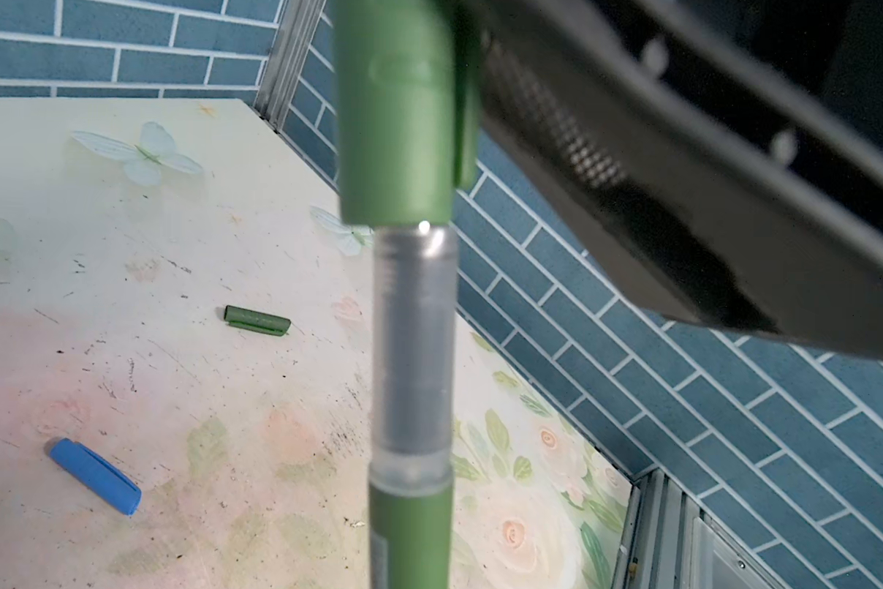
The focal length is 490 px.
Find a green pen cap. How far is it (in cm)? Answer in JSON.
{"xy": [391, 76], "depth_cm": 4.7}
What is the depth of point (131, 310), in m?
0.386
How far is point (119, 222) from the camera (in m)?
0.433
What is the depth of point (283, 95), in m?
0.706
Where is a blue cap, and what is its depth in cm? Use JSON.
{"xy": [96, 475], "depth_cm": 29.6}
